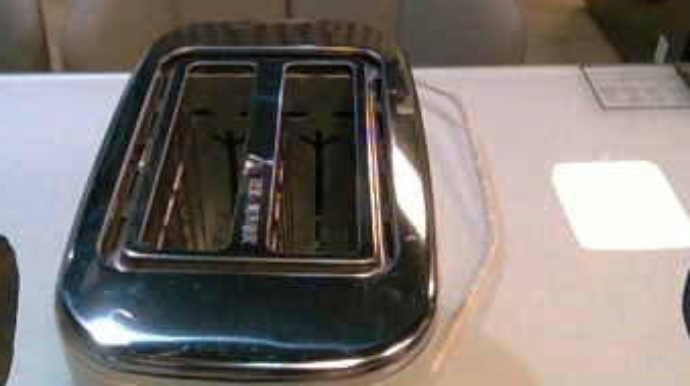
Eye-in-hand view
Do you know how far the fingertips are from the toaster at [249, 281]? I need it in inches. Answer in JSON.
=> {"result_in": 8.4}
